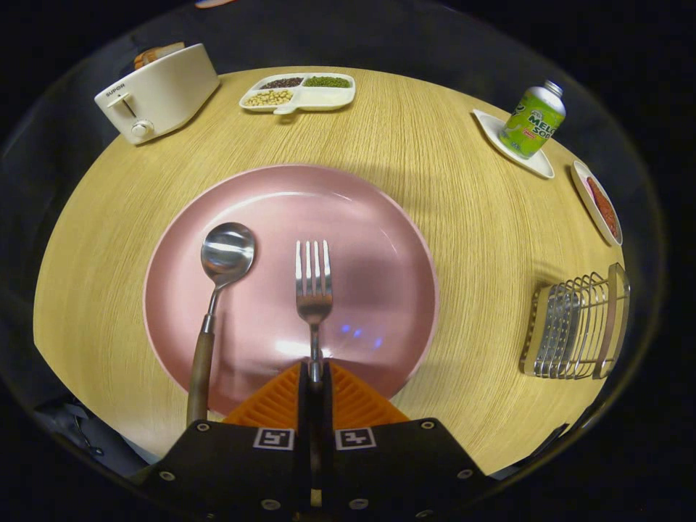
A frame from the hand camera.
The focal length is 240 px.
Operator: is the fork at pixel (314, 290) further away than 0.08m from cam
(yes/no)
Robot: yes
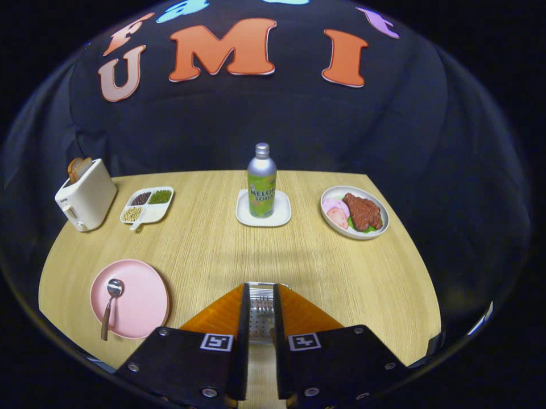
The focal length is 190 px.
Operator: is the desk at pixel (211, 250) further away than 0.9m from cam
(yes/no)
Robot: no
